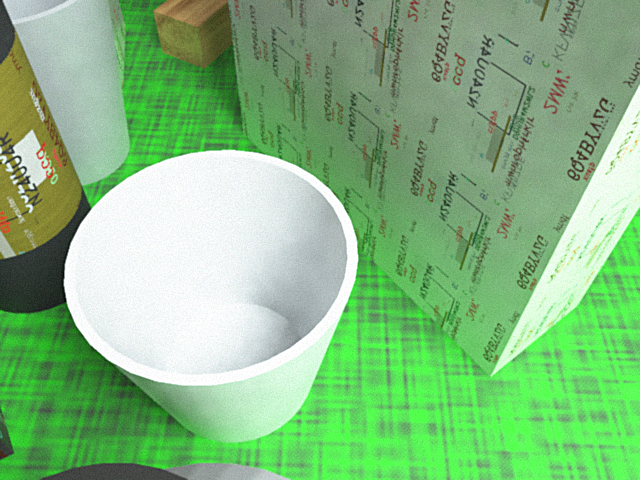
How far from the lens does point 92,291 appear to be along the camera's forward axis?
0.200 metres

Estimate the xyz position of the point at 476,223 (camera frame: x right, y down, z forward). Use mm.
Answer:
(54, -6, 214)

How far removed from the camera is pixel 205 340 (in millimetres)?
262

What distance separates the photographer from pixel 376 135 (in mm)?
238

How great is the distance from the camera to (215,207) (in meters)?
0.237

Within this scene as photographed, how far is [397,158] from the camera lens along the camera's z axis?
234 millimetres

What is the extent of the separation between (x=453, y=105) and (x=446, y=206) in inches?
1.66

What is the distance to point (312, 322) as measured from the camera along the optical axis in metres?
0.246

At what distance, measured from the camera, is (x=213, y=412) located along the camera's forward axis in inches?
7.72

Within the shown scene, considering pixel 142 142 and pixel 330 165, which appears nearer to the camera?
pixel 330 165

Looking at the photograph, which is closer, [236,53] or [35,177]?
[35,177]

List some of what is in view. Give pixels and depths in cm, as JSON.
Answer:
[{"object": "cup", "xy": [215, 286], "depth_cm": 26.4}]

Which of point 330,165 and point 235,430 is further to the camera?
point 330,165

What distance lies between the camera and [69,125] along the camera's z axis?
0.940 ft

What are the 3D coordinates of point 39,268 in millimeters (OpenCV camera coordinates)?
(-115, 12, 255)

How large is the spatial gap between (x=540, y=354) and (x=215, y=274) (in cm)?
14.2

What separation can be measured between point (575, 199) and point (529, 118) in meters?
0.026

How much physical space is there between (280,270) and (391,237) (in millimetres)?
51
